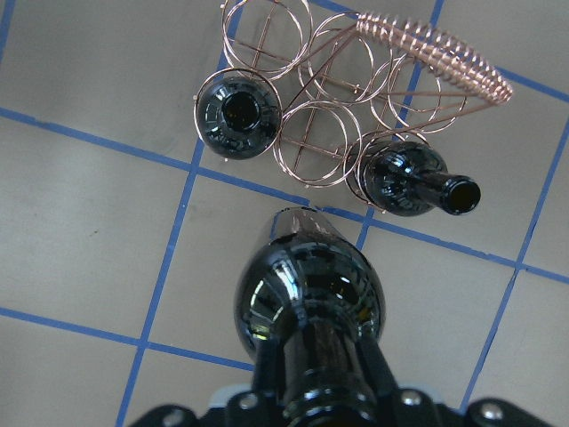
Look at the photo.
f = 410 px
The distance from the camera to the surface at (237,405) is 111 millimeters.
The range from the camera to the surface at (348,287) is 180 millimeters.
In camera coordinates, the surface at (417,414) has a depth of 105 millimeters.
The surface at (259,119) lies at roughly 267 millimeters from the camera.
